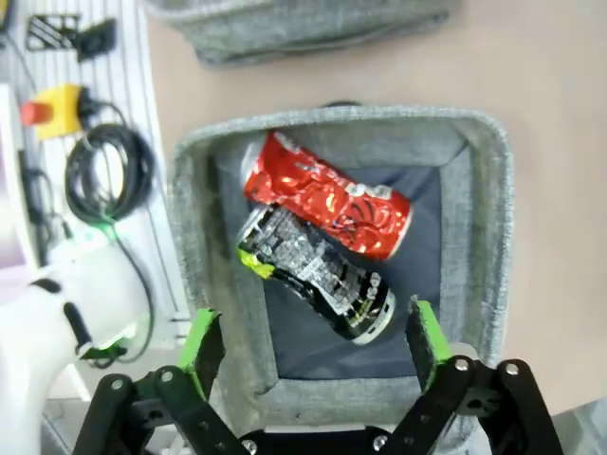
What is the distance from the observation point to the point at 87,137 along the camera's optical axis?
434 mm

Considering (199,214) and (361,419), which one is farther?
(361,419)

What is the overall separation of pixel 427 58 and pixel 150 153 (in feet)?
1.239

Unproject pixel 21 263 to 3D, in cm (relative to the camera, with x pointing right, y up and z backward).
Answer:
(-50.4, -5.1, -46.8)

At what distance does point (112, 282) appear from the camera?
430 millimetres

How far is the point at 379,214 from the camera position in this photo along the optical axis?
0.238 meters

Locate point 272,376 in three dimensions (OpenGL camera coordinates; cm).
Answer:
(-3.2, -14.6, -33.3)

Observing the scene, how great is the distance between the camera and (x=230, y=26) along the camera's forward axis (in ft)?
0.569

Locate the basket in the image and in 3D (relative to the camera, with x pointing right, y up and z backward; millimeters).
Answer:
(488, 190), at (128, 31, -215)

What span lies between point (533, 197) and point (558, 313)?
0.431 ft

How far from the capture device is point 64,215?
477 mm

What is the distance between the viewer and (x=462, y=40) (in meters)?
0.235

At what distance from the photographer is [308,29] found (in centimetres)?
19.4

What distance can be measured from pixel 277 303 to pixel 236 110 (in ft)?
0.579

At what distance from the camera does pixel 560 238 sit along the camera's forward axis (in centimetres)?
26.6

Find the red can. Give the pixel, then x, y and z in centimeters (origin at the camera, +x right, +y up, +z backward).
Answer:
[328,195], at (1.7, 2.7, -23.9)

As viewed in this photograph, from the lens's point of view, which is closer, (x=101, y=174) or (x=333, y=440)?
(x=333, y=440)

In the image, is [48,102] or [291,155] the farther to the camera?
[48,102]

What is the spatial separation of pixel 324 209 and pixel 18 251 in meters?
0.568
